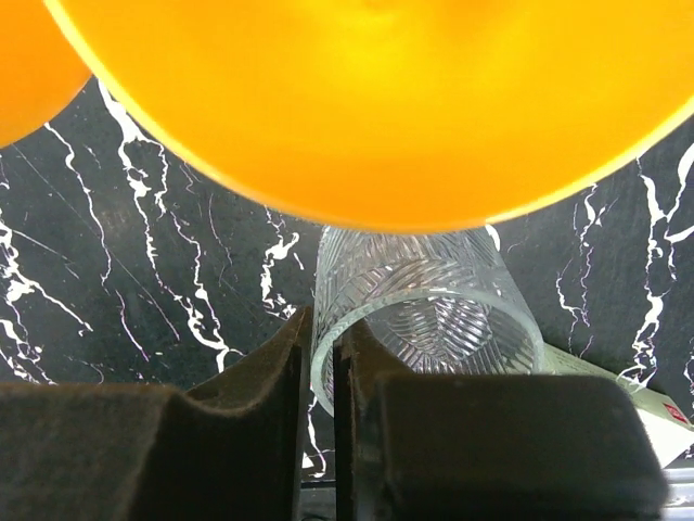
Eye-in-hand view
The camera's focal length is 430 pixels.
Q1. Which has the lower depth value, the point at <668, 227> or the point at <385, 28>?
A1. the point at <385, 28>

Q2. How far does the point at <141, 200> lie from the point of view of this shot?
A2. 22.7 centimeters

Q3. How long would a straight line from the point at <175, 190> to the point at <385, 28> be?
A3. 14.3 centimeters

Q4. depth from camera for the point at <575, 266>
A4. 24.1 centimeters

